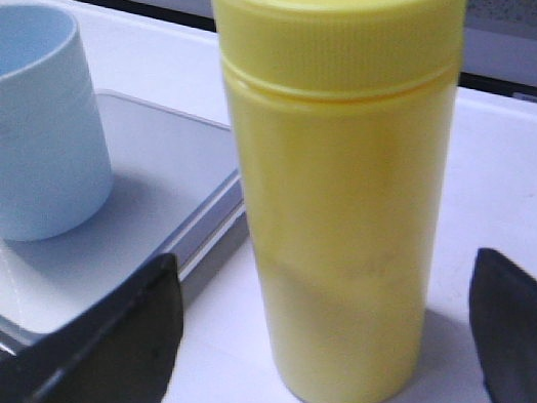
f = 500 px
Find the gripper-frame vertical offset from the pointing axis to the bottle. I need it in inches. Answer: Up 2.4 inches.
How far from the tips of my gripper is the cup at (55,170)? I need it in inches. Answer: 5.6 inches.
